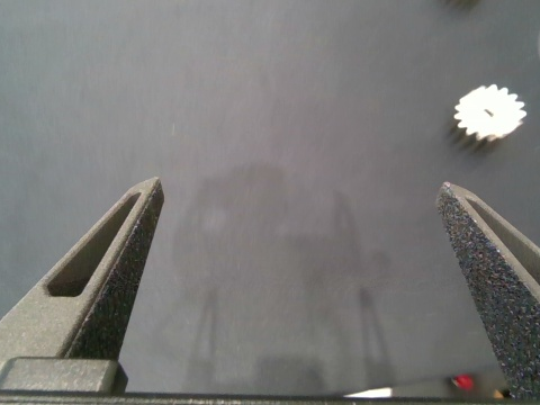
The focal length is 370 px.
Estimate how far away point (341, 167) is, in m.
0.283
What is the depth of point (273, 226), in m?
0.267
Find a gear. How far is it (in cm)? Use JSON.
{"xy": [491, 114], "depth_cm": 26.9}
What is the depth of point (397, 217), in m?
0.268
